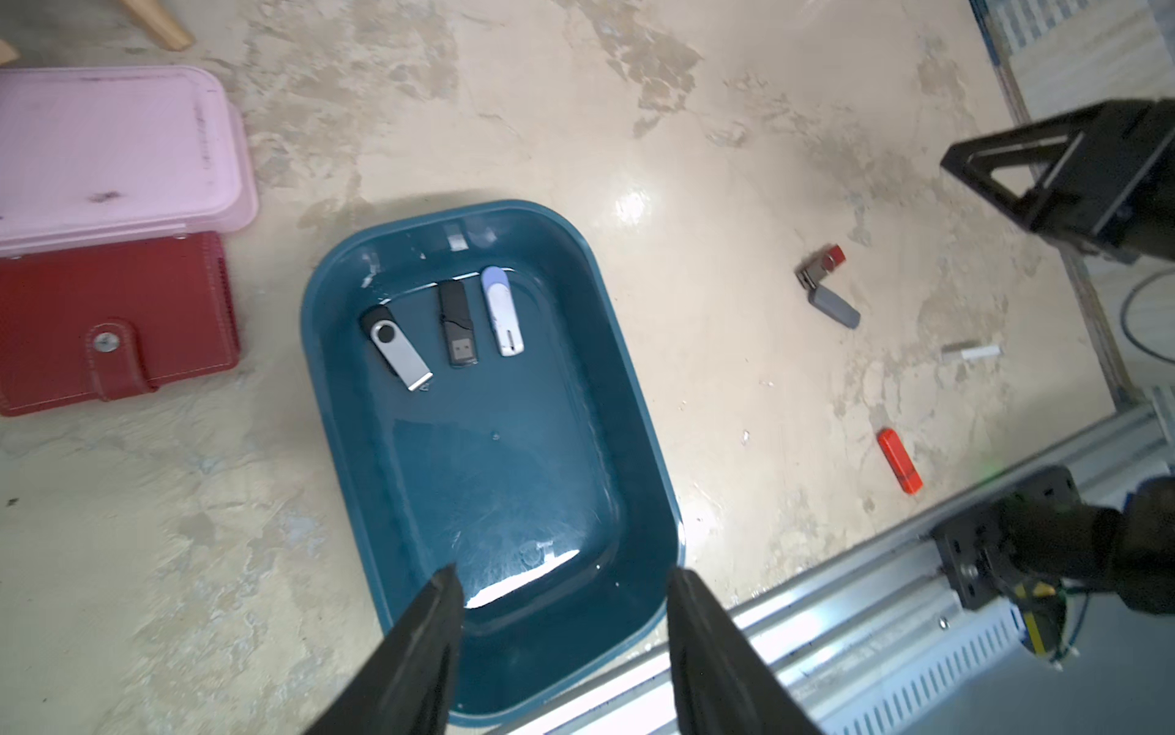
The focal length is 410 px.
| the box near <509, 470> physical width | 17 cm. |
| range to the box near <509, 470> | 28 cm. |
